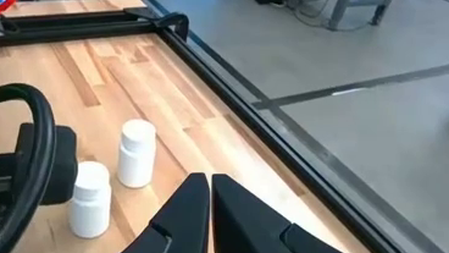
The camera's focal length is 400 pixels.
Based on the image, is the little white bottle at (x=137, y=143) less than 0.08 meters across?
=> yes
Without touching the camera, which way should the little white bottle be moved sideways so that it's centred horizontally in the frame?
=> right
